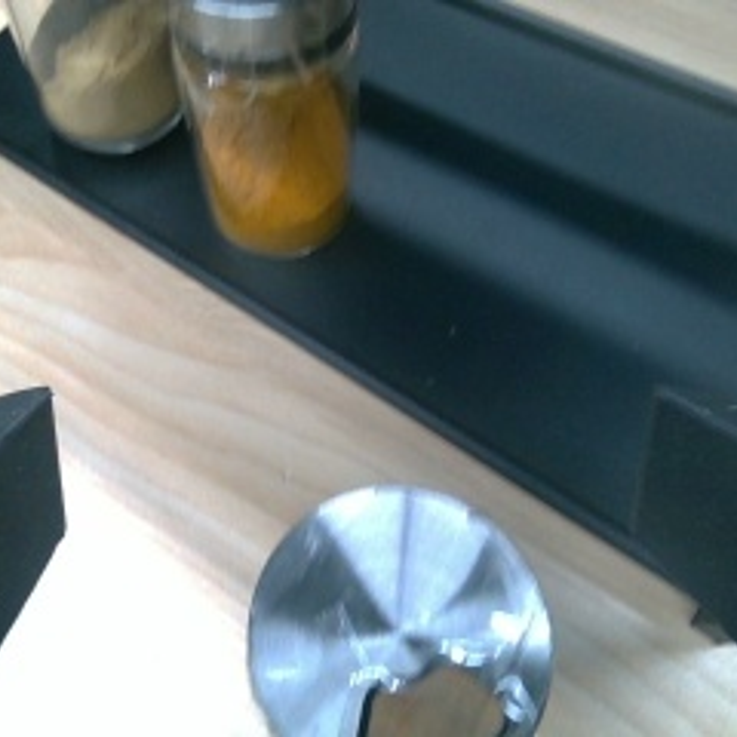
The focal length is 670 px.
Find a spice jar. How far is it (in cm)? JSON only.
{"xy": [262, 50], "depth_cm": 21.5}
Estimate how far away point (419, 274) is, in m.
0.281
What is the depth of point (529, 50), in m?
0.330
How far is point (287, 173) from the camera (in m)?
0.254
